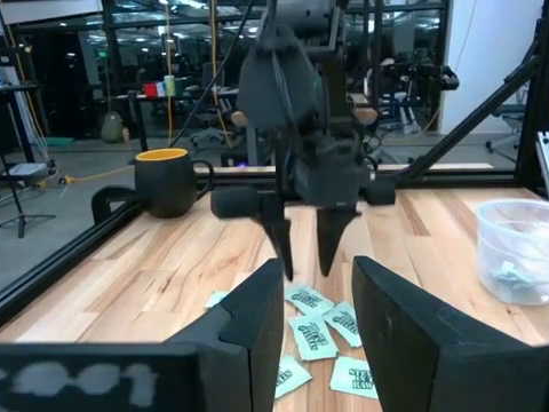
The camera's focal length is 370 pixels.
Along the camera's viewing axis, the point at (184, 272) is 47.5 cm out.
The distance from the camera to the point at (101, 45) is 418.0 cm.
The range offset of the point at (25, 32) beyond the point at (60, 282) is 371.7 cm.
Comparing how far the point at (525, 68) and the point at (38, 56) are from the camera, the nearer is the point at (525, 68).
